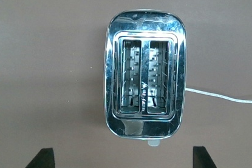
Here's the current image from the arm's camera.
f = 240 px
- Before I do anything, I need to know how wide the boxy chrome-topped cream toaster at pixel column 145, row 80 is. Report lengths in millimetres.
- About 153 millimetres across.
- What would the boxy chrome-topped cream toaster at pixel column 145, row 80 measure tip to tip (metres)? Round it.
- 0.24 metres, roughly.
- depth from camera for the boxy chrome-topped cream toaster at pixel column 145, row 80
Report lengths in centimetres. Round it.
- The depth is 44 centimetres.
